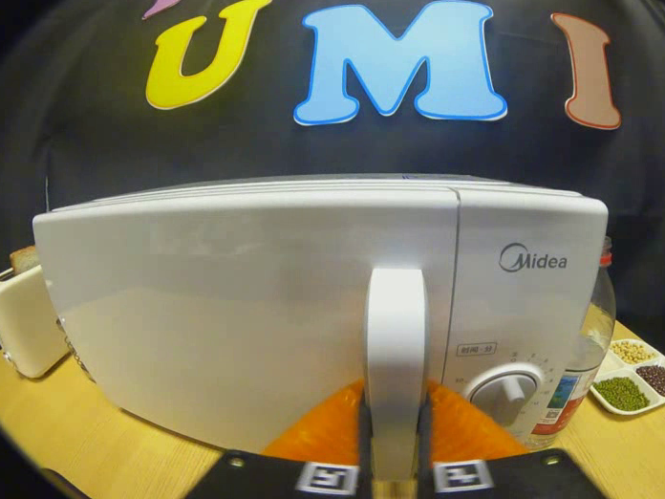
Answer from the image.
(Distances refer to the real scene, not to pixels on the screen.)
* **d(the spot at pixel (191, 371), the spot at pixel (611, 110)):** 27 inches
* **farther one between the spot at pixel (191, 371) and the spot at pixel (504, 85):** the spot at pixel (504, 85)
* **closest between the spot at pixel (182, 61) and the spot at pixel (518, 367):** the spot at pixel (518, 367)
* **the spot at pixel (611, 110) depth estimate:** 13 inches
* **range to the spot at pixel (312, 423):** 4 inches
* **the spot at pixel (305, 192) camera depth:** 4 inches
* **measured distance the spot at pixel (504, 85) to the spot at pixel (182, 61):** 26 inches
